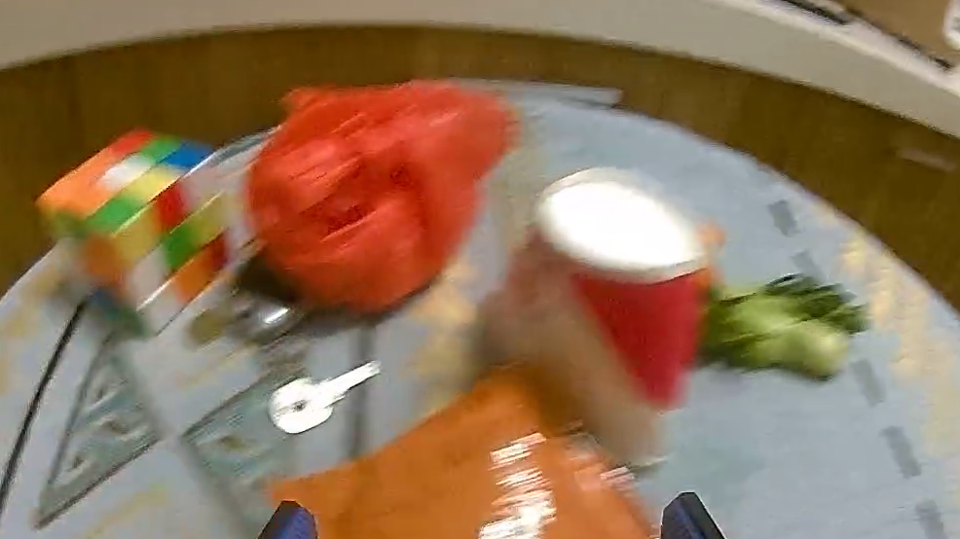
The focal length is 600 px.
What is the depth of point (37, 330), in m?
0.206
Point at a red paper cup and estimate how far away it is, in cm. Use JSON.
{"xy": [616, 296], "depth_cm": 16.4}
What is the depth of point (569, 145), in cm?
34.2
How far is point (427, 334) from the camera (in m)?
0.234
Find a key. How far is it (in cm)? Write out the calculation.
Location: (319, 398)
Endpoints: (271, 419), (376, 372)
Apparent span = sqrt((376 - 271)^2 + (419 - 372)^2) = 115 px
True span: about 4.2 cm
Depth = focal length * true span / apparent span = 600 * 4.2 / 115 = 21.9 cm
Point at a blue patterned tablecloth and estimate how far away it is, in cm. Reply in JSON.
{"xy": [833, 513], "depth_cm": 20.1}
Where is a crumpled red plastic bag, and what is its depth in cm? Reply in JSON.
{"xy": [375, 198], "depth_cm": 20.6}
